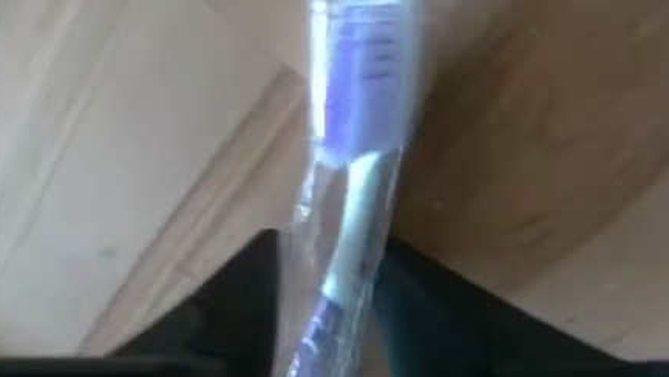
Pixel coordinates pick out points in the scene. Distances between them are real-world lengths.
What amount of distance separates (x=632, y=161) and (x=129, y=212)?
86 mm

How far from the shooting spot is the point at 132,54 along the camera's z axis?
0.081m

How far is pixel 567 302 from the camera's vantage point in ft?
0.294

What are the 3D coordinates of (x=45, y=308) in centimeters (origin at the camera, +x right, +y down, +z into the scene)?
(-6.8, 2.8, 11.1)

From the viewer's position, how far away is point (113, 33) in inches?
3.15

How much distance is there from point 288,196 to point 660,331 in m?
0.066

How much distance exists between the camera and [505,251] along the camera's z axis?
0.286 ft

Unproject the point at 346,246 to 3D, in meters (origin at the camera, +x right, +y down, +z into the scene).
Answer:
(0.002, 0.010, 0.087)

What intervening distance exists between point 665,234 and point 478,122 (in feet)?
0.110

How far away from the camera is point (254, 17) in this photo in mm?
74

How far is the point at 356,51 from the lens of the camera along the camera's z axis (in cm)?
7.5

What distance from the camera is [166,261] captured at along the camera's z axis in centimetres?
9.9

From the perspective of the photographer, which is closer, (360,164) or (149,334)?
(149,334)

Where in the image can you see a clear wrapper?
(349,167)

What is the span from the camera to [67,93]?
86 mm

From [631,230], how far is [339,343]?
0.052 metres
